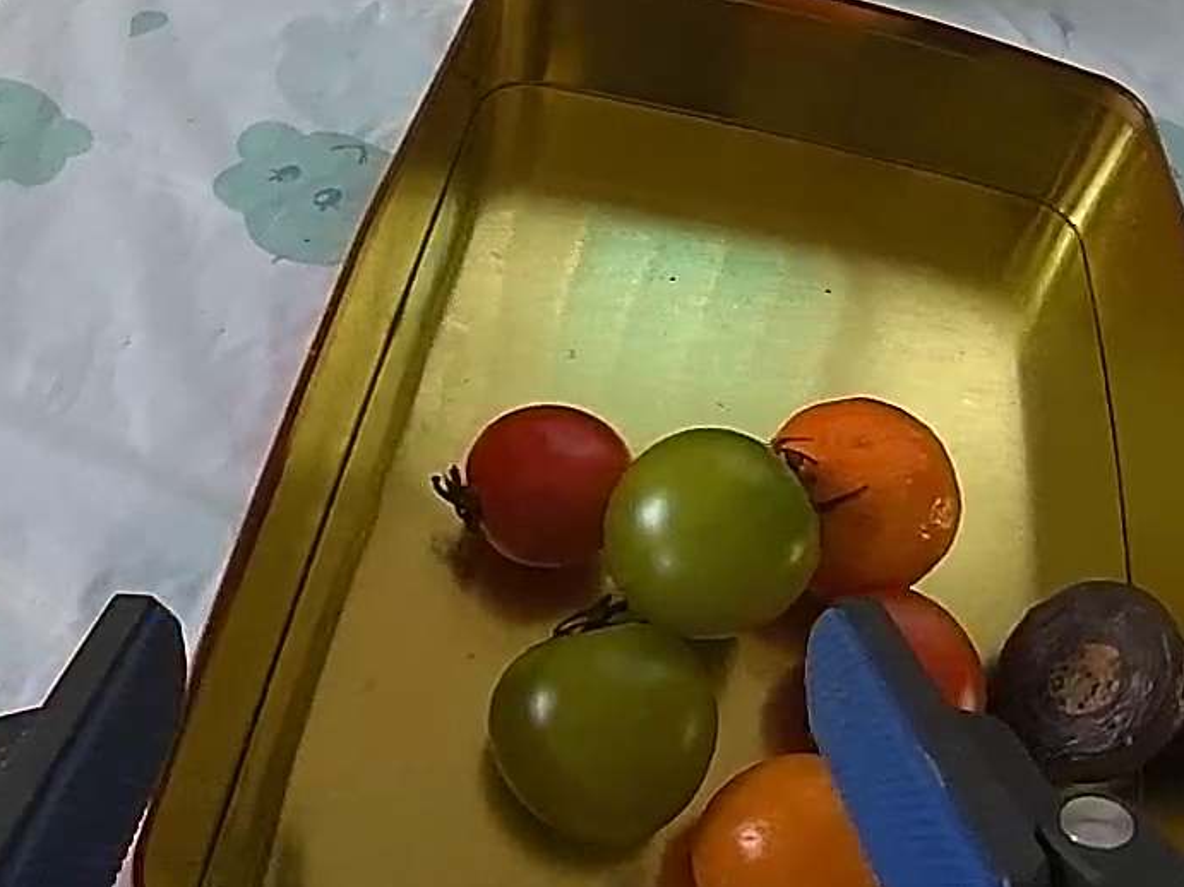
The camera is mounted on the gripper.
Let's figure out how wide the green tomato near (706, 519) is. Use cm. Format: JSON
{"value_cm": 3.5}

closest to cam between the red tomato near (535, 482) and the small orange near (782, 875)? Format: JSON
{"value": "small orange"}

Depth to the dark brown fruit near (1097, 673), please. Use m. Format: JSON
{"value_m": 0.164}

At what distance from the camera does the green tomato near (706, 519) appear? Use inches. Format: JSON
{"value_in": 6.4}

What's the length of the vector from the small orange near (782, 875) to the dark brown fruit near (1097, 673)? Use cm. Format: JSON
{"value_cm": 7.3}

